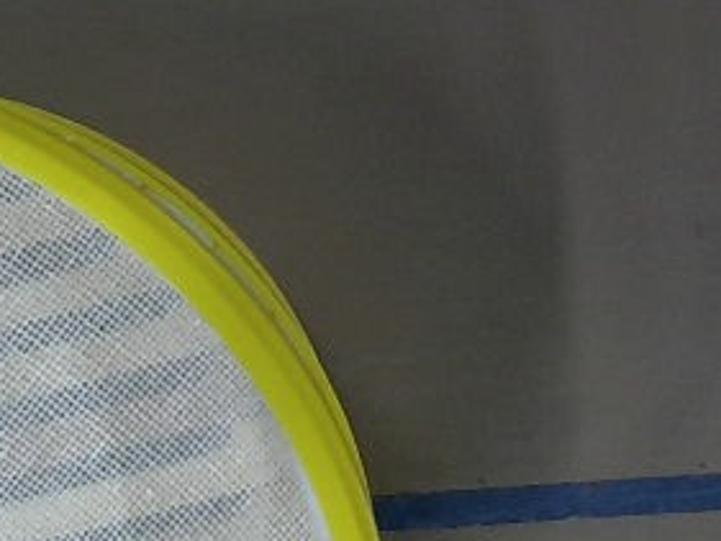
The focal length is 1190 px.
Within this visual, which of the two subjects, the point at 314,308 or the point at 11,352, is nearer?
the point at 11,352

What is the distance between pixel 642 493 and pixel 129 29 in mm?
179

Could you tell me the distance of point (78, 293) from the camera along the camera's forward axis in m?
0.21

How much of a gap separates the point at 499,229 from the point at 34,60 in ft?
0.41

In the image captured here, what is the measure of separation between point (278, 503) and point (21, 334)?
0.06 metres

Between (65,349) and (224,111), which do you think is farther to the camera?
(224,111)

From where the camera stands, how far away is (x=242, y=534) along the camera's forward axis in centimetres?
22.2

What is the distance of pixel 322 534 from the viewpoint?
0.723 feet

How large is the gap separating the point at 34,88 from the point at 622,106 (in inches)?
5.80

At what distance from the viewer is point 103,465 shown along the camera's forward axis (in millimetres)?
219

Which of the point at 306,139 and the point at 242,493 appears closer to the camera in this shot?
the point at 242,493

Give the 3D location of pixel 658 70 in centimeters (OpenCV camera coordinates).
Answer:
(7.3, -4.9, 31.1)

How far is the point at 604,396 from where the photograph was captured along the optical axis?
31.7cm

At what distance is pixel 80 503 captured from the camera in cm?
22.0

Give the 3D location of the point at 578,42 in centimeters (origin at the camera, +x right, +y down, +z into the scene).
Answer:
(5.3, -5.6, 30.9)

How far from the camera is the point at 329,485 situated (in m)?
0.19

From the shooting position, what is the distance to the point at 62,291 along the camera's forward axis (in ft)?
0.70

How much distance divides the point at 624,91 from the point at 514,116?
27mm

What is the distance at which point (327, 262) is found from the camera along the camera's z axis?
0.31 metres

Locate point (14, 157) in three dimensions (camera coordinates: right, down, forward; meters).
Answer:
(-0.053, -0.018, 0.181)
